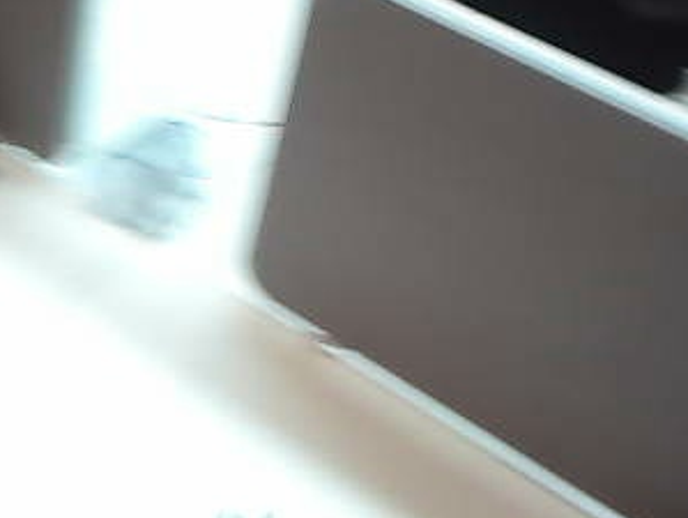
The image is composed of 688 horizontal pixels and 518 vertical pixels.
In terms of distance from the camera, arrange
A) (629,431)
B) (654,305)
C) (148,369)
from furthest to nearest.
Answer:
1. (148,369)
2. (629,431)
3. (654,305)

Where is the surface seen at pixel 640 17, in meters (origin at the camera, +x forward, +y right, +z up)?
(2.177, 0.627, 0.509)

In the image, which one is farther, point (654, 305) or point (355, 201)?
point (355, 201)

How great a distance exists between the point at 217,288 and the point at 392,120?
287 mm

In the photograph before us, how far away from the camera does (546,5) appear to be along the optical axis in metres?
2.16

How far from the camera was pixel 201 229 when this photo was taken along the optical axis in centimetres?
100.6

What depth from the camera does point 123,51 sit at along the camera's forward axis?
1197mm

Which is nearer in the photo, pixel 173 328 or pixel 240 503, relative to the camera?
pixel 240 503

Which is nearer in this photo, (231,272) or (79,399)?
(79,399)

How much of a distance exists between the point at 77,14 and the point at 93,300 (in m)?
0.24

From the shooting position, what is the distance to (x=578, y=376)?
0.77m

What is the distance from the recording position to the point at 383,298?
838 mm

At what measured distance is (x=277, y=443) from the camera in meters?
0.84

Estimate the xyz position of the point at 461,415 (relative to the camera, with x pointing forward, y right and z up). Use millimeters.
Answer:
(860, 94, -125)

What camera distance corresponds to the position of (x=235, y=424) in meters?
0.85

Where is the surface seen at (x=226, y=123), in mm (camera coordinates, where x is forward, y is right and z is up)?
(1141, -129, 149)

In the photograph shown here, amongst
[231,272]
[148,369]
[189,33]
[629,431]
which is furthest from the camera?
[189,33]

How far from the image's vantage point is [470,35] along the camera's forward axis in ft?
2.21

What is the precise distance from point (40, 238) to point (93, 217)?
0.06m

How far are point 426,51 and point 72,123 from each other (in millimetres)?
386

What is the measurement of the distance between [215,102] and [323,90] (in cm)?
42.5

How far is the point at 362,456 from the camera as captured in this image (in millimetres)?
852

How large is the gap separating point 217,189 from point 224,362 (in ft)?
0.75
